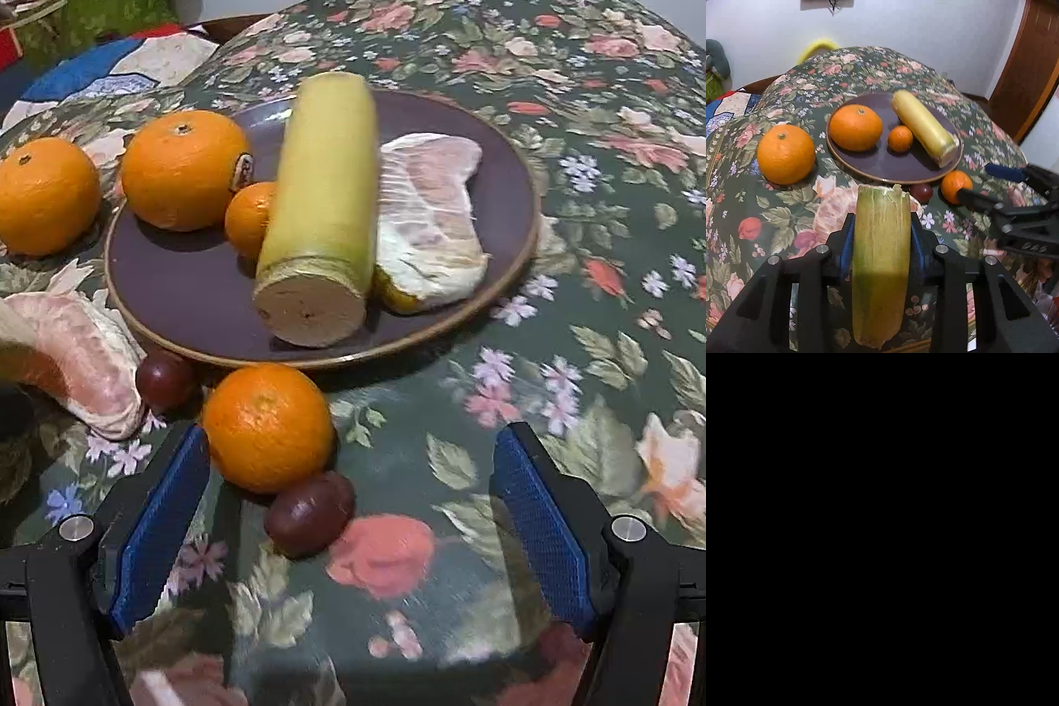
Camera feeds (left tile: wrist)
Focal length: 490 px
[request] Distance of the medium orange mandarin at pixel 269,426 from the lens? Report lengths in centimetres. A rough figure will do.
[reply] I'd estimate 12 cm.
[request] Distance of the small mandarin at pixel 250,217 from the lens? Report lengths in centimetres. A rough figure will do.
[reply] I'd estimate 18 cm.
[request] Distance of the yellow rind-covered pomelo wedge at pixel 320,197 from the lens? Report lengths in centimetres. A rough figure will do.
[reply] I'd estimate 15 cm.
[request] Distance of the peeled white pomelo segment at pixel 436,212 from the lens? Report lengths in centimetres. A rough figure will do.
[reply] I'd estimate 18 cm.
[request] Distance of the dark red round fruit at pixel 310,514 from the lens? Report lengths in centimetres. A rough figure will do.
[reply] I'd estimate 12 cm.
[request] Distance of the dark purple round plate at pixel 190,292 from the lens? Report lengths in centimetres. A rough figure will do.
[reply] I'd estimate 19 cm.
